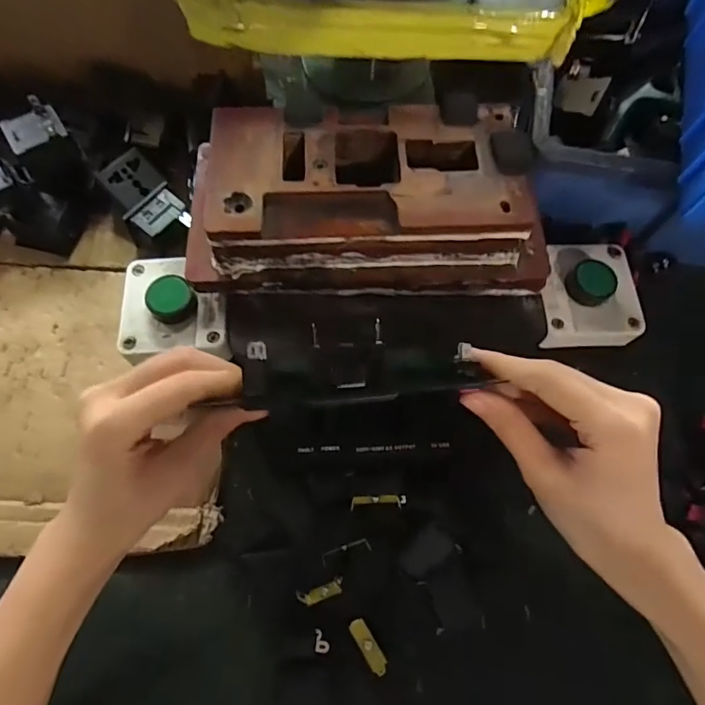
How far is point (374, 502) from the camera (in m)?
0.302
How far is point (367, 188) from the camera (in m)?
0.273
